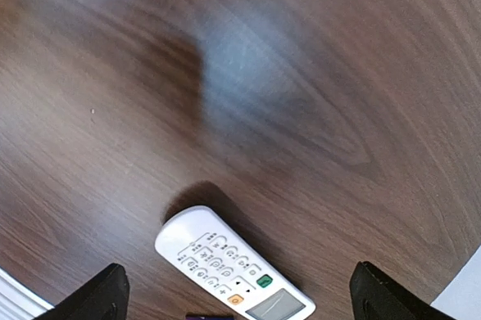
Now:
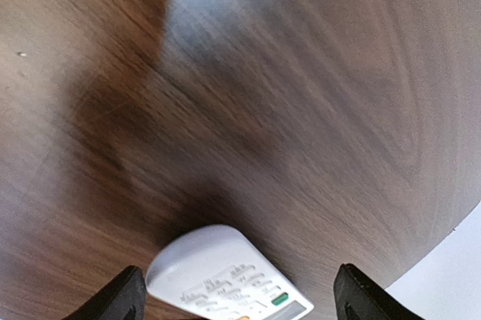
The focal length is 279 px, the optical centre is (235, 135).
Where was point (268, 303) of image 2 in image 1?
[253, 282]
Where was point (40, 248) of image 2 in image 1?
[98, 234]
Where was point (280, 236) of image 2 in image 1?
[259, 230]
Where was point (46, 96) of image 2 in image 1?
[104, 137]
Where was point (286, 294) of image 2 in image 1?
[268, 277]
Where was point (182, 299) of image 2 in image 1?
[178, 259]
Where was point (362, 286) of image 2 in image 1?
on the gripper
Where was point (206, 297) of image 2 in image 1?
[195, 260]
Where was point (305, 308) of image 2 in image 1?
[303, 306]
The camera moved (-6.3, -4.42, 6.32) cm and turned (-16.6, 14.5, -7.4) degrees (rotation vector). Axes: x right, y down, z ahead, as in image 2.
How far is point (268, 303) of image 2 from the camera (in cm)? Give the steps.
Same point in image 1: (253, 282)
Lens distortion: too large to triangulate
Depth ≈ 13.2 cm
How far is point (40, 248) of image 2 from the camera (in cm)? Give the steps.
Same point in image 1: (98, 234)
Lens distortion: too large to triangulate
Depth ≈ 9.8 cm
